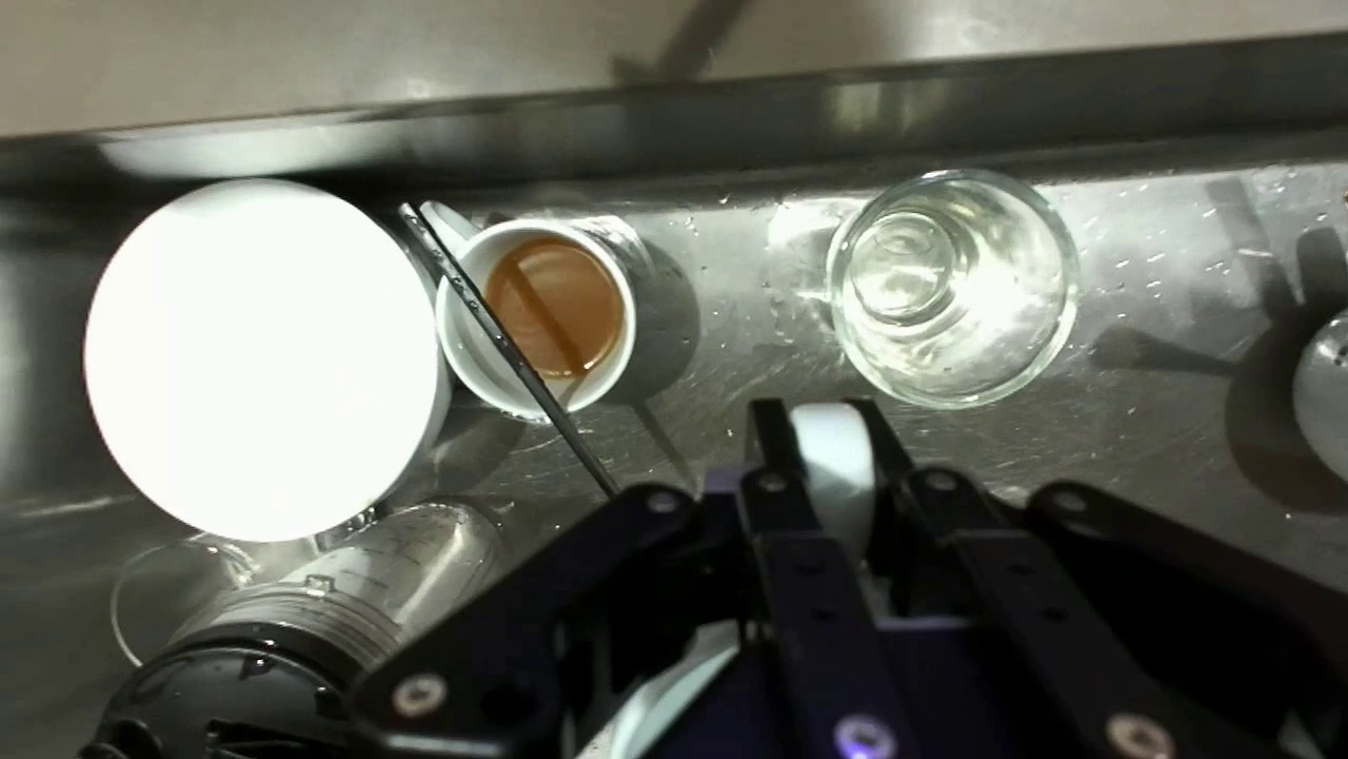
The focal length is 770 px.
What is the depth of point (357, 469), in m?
0.345
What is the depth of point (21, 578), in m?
0.422
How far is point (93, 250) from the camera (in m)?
0.373
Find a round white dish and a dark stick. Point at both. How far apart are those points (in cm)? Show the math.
Round white dish: pixel (262, 358), depth ≈ 34.6 cm
Dark stick: pixel (495, 329), depth ≈ 33.5 cm
Gap across the image ≈ 10.8 cm
Depth gap = 34.6 - 33.5 = 1.1 cm
Straight-line distance = √(gap across the image² + depth gap²) = √(10.8² + 1.1²) = 10.9 cm
